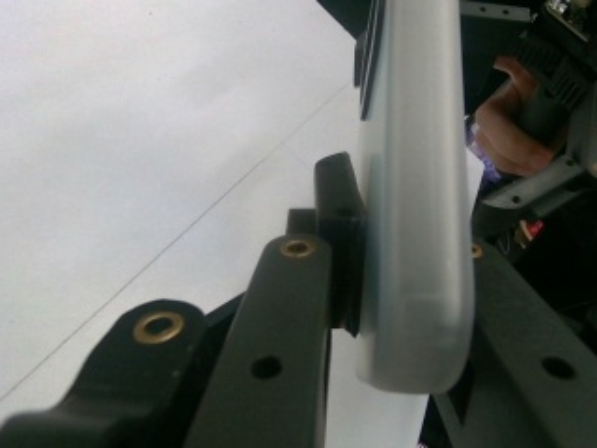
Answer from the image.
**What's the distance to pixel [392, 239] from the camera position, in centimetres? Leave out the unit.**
7

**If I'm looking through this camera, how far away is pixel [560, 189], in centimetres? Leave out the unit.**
14

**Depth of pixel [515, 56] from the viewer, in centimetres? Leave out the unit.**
19

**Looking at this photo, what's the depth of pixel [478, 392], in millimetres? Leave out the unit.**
59

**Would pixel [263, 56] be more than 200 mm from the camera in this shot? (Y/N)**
Y

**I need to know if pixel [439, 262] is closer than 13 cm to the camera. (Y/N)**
Y

